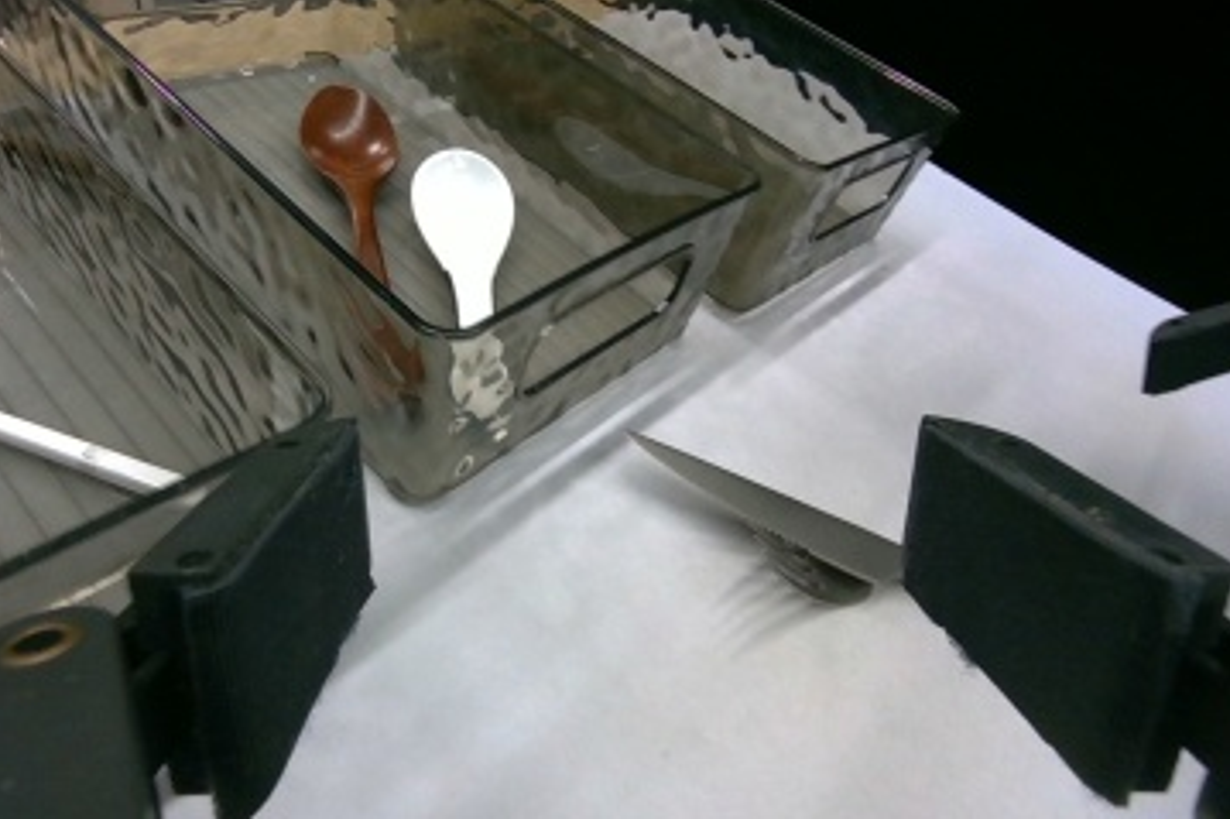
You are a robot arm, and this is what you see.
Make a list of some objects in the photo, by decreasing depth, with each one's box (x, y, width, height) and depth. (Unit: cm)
1. brown wooden spoon: [302, 86, 95, 198], 31.5 cm
2. white spoon: [411, 147, 103, 182], 30.6 cm
3. silver knife: [630, 432, 275, 171], 24.4 cm

